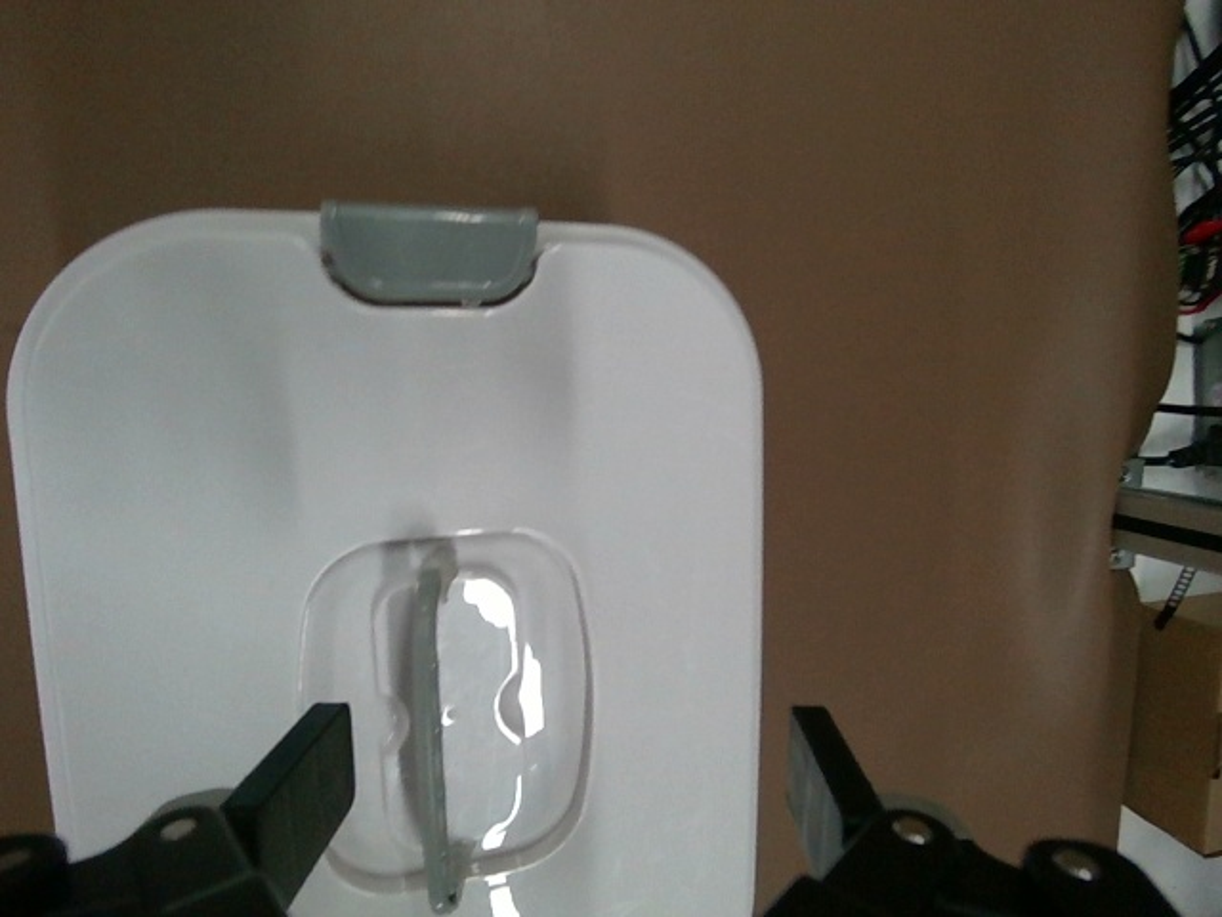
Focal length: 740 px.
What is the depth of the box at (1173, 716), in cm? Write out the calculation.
Physical size ~ 16.6 cm
Edges: (1173, 619), (1173, 835)
Size in the image = 835 - 619 = 216 px
Distance = focal length * physical size / size in the image = 740 * 16.6 / 216 = 56.9 cm
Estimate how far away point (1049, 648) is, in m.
0.523
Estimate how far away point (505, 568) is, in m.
0.256
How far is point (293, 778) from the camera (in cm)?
12.4
